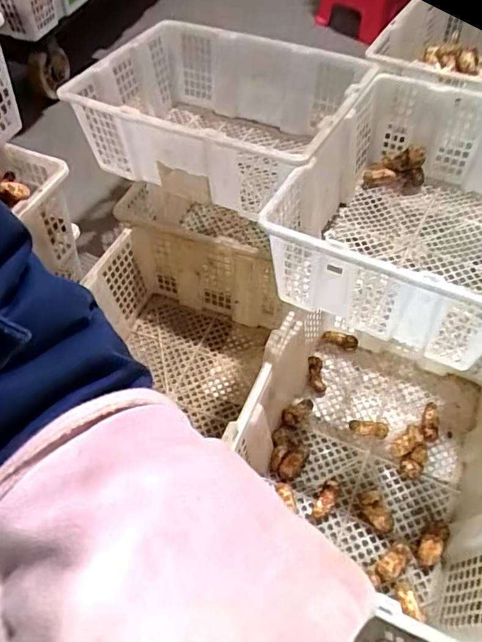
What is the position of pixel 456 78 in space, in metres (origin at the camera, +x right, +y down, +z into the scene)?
(0.378, -0.425, 0.860)

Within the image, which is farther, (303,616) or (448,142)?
(448,142)

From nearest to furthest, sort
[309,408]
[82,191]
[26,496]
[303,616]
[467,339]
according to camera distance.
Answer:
[303,616] < [26,496] < [467,339] < [309,408] < [82,191]

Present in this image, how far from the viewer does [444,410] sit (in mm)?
829

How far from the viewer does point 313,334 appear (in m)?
0.890

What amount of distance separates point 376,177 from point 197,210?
0.411 metres

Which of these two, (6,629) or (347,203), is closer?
(6,629)

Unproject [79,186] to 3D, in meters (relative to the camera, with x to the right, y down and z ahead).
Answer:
(-0.442, -0.368, 1.345)

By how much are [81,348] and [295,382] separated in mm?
656

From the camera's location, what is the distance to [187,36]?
1044 millimetres

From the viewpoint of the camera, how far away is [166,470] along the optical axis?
0.187 metres

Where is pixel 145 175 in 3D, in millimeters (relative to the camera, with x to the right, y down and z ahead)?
(-182, -279, 941)

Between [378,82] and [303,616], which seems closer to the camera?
[303,616]

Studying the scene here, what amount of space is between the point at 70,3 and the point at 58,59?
0.150 metres

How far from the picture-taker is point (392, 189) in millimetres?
926

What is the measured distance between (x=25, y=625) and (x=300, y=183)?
63.3 cm

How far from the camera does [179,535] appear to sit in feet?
0.548

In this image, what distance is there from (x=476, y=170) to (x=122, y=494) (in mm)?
925

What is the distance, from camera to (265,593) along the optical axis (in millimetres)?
156

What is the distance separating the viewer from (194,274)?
92.2cm

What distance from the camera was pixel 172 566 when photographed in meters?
0.160

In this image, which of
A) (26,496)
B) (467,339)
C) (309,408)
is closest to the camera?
(26,496)

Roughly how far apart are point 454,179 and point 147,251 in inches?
23.65
